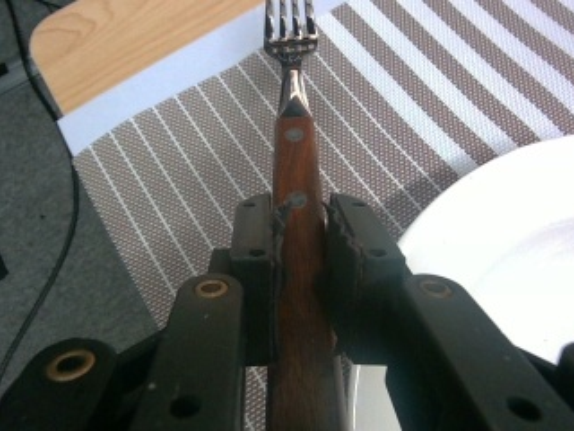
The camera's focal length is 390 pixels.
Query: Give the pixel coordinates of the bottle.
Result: This photo doesn't show any bottle.
Query: Point to a striped brown-and-white placemat.
Result: 180,169
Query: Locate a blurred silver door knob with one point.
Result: This photo doesn't show any blurred silver door knob.
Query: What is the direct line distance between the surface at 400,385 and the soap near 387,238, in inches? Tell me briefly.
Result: This photo doesn't show any soap.
